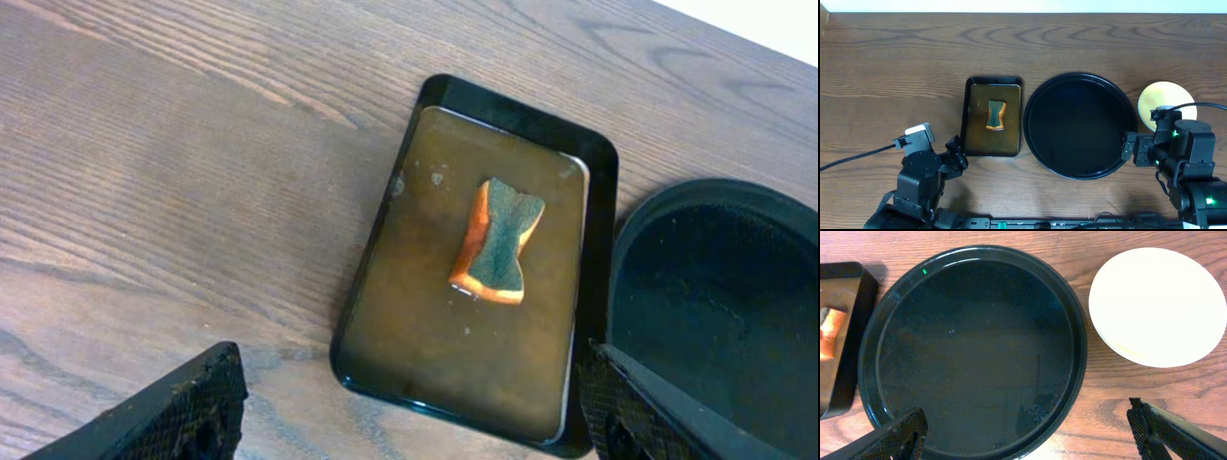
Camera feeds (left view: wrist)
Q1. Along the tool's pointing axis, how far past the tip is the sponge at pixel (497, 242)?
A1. around 23.7 cm

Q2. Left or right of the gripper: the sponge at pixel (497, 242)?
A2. right

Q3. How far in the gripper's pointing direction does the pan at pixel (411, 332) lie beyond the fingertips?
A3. around 19.3 cm

